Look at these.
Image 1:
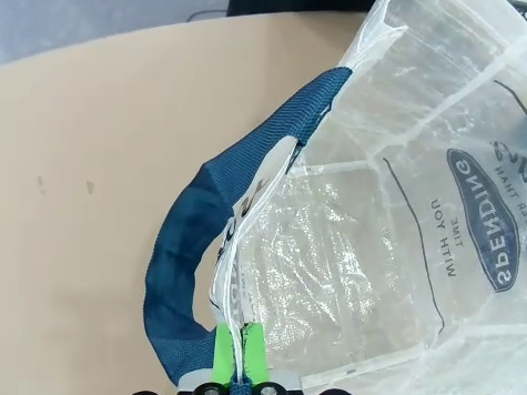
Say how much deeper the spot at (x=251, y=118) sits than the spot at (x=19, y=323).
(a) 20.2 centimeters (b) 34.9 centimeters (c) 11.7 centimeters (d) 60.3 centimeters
(c) 11.7 centimeters
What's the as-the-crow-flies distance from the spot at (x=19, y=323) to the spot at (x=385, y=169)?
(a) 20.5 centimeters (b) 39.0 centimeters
(b) 39.0 centimeters
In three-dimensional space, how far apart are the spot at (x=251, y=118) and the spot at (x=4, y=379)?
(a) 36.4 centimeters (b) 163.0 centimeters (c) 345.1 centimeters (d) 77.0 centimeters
(a) 36.4 centimeters
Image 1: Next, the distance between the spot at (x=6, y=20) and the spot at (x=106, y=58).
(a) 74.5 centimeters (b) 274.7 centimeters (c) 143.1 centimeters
(c) 143.1 centimeters
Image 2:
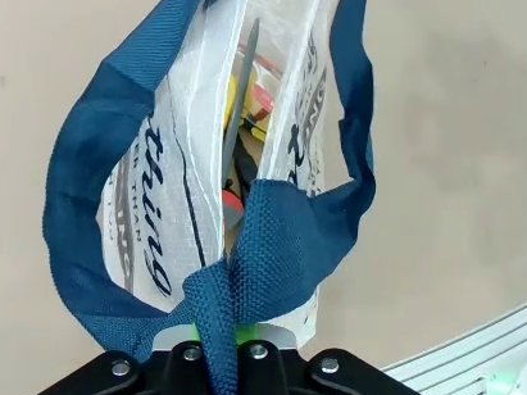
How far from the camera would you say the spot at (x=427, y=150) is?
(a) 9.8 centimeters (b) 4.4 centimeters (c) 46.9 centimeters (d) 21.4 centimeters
(c) 46.9 centimeters
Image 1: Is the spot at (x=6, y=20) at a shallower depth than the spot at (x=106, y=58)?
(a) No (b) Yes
(a) No
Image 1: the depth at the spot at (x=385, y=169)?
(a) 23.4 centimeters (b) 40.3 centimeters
(b) 40.3 centimeters
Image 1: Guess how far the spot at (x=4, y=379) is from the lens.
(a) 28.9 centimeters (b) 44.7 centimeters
(a) 28.9 centimeters
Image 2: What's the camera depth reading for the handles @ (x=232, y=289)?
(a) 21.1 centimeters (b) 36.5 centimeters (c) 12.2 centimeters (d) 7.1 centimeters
(c) 12.2 centimeters
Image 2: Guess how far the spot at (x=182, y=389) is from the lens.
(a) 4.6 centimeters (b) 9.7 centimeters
(b) 9.7 centimeters
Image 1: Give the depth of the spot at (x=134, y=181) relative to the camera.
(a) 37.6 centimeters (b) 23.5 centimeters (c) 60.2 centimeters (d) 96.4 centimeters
(a) 37.6 centimeters
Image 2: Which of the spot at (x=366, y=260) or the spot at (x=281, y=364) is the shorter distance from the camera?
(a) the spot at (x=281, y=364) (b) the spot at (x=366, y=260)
(a) the spot at (x=281, y=364)
